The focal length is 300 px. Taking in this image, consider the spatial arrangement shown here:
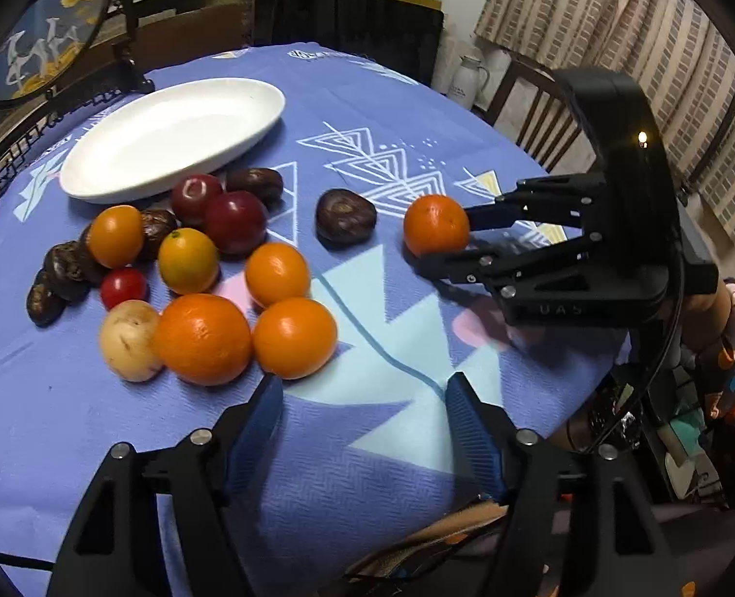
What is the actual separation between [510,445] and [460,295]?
121mm

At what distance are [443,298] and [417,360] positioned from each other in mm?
50

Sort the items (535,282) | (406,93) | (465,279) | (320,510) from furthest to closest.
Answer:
(406,93), (465,279), (535,282), (320,510)

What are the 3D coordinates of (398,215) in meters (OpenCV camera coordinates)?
(0.023, -0.062, 0.216)

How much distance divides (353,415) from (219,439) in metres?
0.066

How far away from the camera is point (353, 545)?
9.2 centimetres

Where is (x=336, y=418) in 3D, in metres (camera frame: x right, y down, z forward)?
(-0.014, 0.053, 0.124)

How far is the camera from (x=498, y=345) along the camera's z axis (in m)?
0.153

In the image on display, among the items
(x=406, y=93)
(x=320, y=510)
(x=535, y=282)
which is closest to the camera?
(x=320, y=510)

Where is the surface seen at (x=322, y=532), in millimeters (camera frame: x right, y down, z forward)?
(-18, 95, 93)

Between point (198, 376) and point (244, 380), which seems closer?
point (198, 376)

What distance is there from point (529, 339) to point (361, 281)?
0.108 metres

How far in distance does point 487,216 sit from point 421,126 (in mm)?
204

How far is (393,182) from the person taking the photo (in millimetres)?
240

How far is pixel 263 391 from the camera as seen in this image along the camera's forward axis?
0.097 metres

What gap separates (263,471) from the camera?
10.8 centimetres

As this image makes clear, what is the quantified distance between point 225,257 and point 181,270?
0.135 ft

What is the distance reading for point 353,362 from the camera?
14.6 cm

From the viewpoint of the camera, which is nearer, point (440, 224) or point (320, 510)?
point (320, 510)

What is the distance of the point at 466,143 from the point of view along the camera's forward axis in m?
0.310

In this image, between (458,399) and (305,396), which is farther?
(305,396)

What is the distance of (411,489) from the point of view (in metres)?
0.102

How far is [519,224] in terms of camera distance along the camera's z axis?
0.769ft
